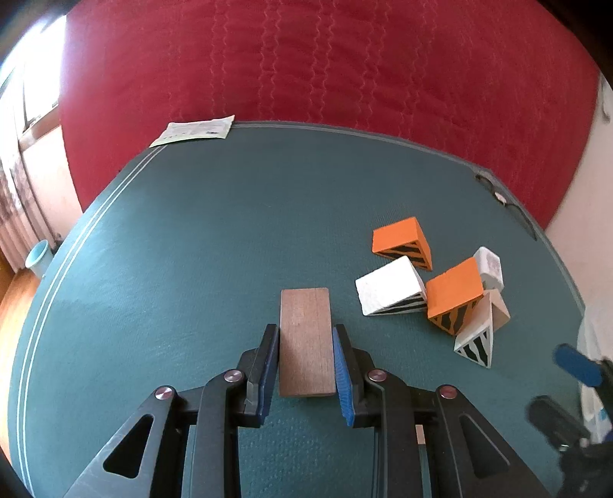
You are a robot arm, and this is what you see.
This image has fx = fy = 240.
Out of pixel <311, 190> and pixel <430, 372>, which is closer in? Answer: pixel <430, 372>
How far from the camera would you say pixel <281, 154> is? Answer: 29.3 centimetres
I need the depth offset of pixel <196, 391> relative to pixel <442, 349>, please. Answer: -6.6 centimetres
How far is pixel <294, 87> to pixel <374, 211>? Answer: 33.0 centimetres
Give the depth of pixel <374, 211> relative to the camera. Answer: 23.1 centimetres
